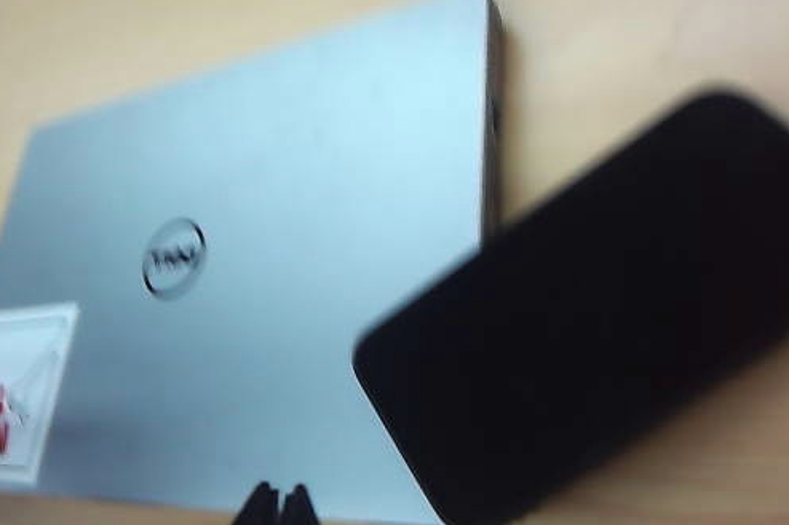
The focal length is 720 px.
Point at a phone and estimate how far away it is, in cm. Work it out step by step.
Position in the image: (615, 308)
Edges: (544, 201), (687, 405)
Size in the image = √((687 - 544)² + (405 - 201)²) = 249 px
True size ≈ 8.0 cm
Distance from the camera = focal length · true size / size in the image = 720 · 8.0 / 249 = 23.1 cm
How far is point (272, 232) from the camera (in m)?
0.327
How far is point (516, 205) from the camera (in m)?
0.289
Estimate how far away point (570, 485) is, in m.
0.237
